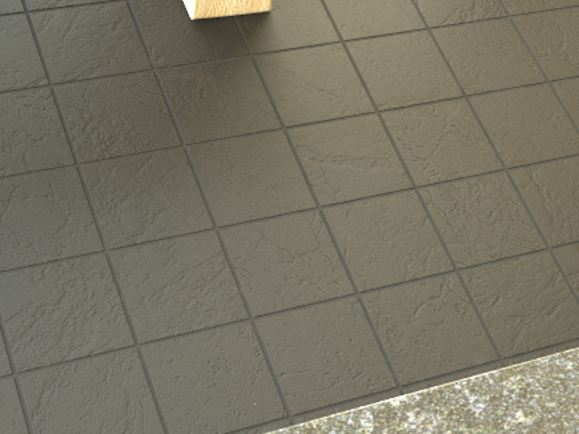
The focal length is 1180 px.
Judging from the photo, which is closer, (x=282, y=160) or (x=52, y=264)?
(x=52, y=264)

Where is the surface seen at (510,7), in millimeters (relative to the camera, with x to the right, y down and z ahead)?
(381, -361, 2037)

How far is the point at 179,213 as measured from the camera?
5.52 ft

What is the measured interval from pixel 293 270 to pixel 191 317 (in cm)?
16

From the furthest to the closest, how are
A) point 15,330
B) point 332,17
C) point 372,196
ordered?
1. point 332,17
2. point 372,196
3. point 15,330

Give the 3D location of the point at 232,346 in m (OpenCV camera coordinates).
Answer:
(-0.08, 0.17, 1.56)

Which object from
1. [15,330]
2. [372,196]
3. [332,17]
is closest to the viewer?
[15,330]

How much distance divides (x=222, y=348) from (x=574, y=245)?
0.56 m

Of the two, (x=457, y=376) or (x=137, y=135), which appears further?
(x=137, y=135)

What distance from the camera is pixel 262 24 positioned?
193 centimetres

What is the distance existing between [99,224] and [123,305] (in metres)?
0.14

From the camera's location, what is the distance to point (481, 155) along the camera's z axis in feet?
5.98

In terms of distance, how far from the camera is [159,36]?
1.89m

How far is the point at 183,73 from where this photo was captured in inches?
72.6

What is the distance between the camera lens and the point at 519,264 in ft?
5.58

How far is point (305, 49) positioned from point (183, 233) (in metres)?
0.42

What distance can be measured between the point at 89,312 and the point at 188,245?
0.17 metres

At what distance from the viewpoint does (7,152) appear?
5.61 feet

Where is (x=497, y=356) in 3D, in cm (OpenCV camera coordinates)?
(29, 19, 160)

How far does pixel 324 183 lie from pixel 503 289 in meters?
0.31

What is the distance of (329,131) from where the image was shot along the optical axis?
181 cm

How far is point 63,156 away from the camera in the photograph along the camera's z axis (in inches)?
67.7

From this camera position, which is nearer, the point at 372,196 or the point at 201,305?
the point at 201,305
